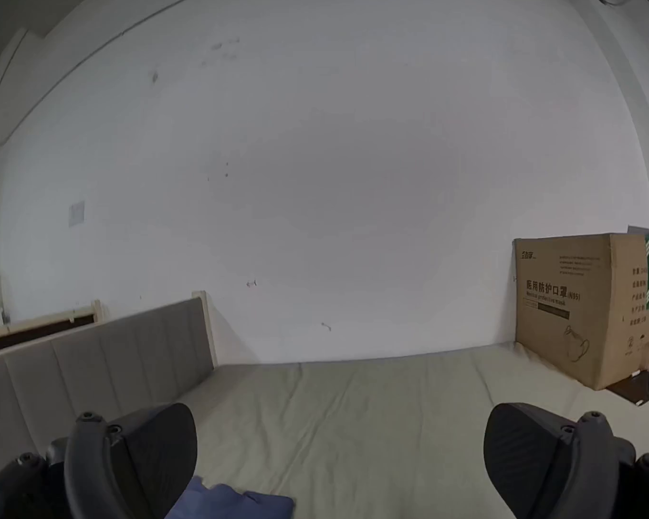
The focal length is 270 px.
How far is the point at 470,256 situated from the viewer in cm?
112.0

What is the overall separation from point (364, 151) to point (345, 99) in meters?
0.297

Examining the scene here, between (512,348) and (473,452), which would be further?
(512,348)

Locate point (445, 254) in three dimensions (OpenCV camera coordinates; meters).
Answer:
(0.540, -0.029, 1.135)

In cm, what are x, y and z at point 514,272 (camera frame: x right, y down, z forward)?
(90.4, 4.7, 109.2)

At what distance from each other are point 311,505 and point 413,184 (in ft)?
3.926

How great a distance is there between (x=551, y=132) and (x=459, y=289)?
1048 millimetres

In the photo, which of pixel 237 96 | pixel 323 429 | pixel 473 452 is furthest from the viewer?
pixel 237 96

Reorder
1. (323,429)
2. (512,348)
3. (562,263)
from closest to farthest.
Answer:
(323,429)
(562,263)
(512,348)

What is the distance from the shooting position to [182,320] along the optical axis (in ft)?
3.373

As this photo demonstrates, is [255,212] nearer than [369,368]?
No

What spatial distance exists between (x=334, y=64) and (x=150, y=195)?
1.206 meters

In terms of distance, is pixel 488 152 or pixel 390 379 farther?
pixel 488 152

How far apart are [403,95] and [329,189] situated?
615mm

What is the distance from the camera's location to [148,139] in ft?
4.321

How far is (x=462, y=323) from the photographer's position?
112.5 cm

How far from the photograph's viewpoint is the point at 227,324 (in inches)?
49.37

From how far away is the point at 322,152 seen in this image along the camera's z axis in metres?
1.198

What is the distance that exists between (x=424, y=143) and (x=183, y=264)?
131.4 centimetres

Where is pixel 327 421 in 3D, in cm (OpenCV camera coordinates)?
(0.3, 46.1, 68.2)

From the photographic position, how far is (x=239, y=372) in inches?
44.14

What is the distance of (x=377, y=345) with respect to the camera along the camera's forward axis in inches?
46.12

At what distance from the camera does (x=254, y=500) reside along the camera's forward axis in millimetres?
382
